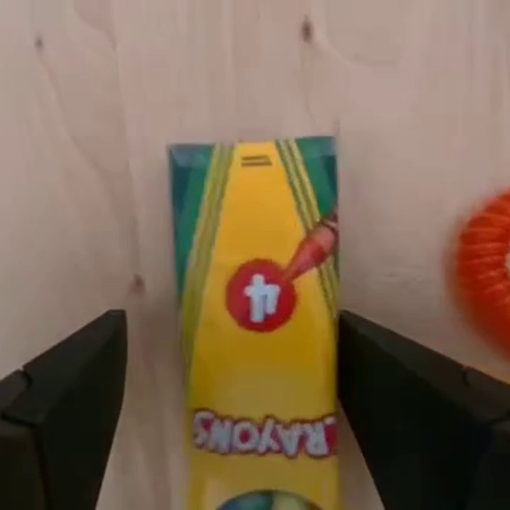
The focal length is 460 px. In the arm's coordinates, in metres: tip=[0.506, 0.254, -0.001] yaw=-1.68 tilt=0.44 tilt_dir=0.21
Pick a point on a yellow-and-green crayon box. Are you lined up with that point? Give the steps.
Yellow-and-green crayon box: at (257, 313)
Spot straight below the gripper: (234, 332)
Offset right in the image ≈ 0.005 m
Offset up in the image ≈ 0.006 m
Image right, in the arm's axes = (cos(yaw), sin(yaw)) = (cos(-1.68), sin(-1.68)) = (-0.109, -0.994)
Image up, in the arm's axes = (-sin(yaw), cos(yaw)) = (0.994, -0.109)
Move = offset right * image right + offset up * image up = 0.005 * (-0.109, -0.994) + 0.006 * (0.994, -0.109) = (0.005, -0.006) m
Target = tip + move = (0.506, 0.254) + (0.005, -0.006) = (0.511, 0.248) m
Length of the move = sqrt(0.005^2 + (-0.006)^2) = 0.008 m
Lined up (within 0.02 m)? 0.008 < 0.02, so yes
